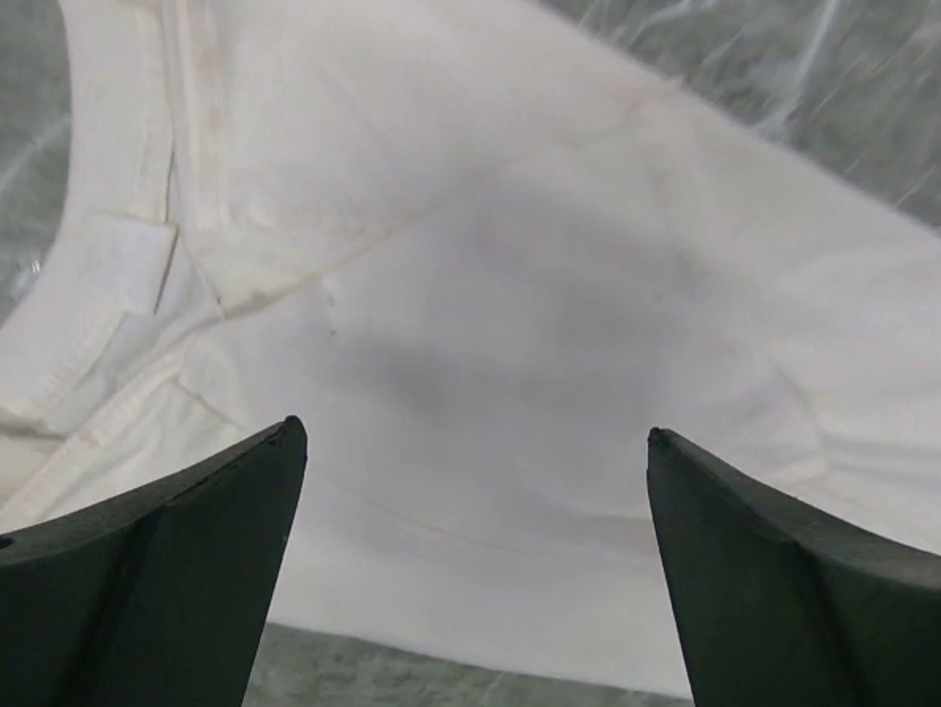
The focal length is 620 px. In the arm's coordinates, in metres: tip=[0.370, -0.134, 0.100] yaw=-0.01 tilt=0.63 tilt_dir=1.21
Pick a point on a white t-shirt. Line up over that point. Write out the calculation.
White t-shirt: at (477, 249)
Where the gripper would land: (426, 342)
Offset right in the image ≈ 0.020 m
Offset up in the image ≈ 0.034 m
Image right, in the arm's axes = (cos(yaw), sin(yaw)) = (cos(-0.01), sin(-0.01)) = (1.000, -0.010)
Image up, in the arm's axes = (-sin(yaw), cos(yaw)) = (0.010, 1.000)
Move = offset right × image right + offset up × image up = 0.020 × (1.000, -0.010) + 0.034 × (0.010, 1.000) = (0.020, 0.034) m
Goal = tip + move = (0.370, -0.134) + (0.020, 0.034) = (0.390, -0.100) m
Distance to move = √(0.020² + 0.034²) = 0.039 m
Lined up to begin with (within 0.02 m)? 0.039 ≥ 0.02, so no
